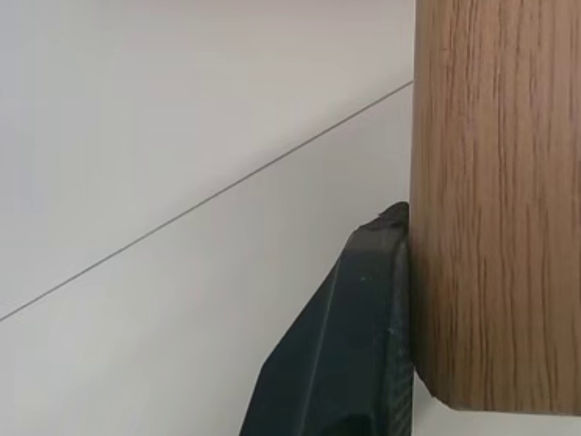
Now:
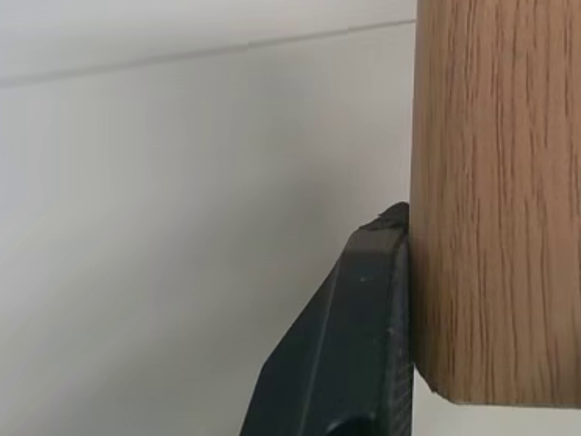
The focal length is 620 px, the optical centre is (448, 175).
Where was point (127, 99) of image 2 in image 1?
[148, 271]
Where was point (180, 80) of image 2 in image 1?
[193, 234]
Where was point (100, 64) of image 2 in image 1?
[115, 247]
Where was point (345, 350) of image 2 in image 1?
on the gripper
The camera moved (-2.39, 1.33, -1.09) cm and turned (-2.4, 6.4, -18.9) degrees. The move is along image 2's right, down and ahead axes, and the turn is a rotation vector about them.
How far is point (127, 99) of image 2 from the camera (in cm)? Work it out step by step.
Same point in image 1: (148, 271)
Lens distortion: small
Corrected for the turn = (148, 271) rotated by (2.4, -6.4, 18.9) degrees = (47, 130)
Disparity in x = 47 - 127 = -80 px
Pixels from centre = 47 - 448 = -401 px
Depth = (focal length · move right - pixels from centre · move ahead) / disparity = (620 · (-2.39) - (-401) · (-1.09)) / (-80) = (-1481.8 - 437.09) / (-80) = -1918.89 / (-80) = 24.0 cm
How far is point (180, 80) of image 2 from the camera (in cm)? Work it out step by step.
Same point in image 1: (193, 234)
Lens distortion: small
Corrected for the turn = (193, 234) rotated by (2.4, -6.4, 18.9) degrees = (108, 109)
Disparity in x = 108 - 180 = -72 px
Pixels from centre = 108 - 448 = -340 px
Depth = (focal length · move right - pixels from centre · move ahead) / disparity = (620 · (-2.39) - (-340) · (-1.09)) / (-72) = (-1481.8 - 370.6) / (-72) = -1852.4 / (-72) = 25.7 cm
